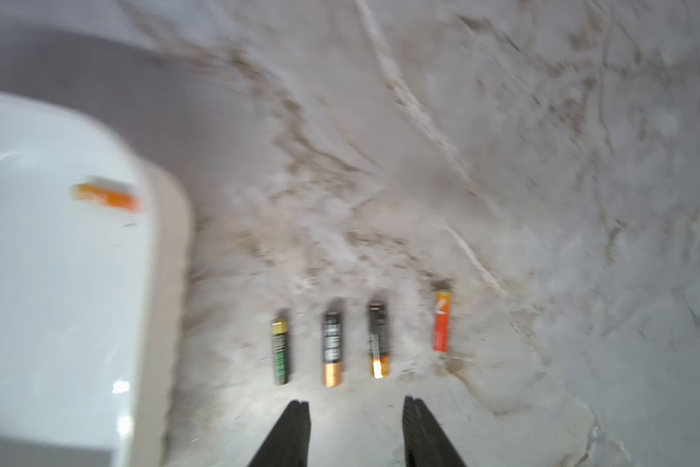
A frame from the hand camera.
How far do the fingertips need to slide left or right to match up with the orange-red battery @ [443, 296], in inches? My estimate is 2.4 inches to the right.
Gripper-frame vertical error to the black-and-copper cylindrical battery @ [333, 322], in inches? It's 1.7 inches down.
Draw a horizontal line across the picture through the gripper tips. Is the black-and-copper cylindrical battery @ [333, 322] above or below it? The black-and-copper cylindrical battery @ [333, 322] appears above the gripper tips in the picture.
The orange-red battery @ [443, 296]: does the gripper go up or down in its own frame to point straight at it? You'd move down.
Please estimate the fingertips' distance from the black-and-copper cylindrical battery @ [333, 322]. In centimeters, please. I'd put it at 10.7 centimeters.
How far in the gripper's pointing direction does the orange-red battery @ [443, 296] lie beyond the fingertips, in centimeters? 11.0 centimeters in the pointing direction.
